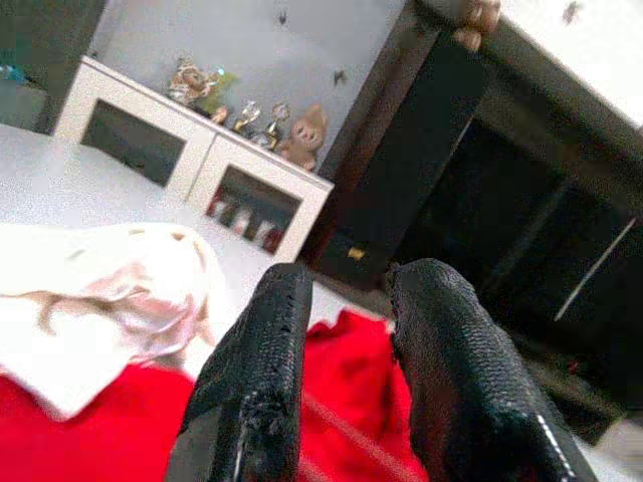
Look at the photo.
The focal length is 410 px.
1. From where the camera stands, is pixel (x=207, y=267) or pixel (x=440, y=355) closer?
pixel (x=440, y=355)
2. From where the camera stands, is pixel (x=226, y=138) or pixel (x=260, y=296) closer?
pixel (x=260, y=296)
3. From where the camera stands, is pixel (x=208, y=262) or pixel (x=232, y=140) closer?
pixel (x=208, y=262)
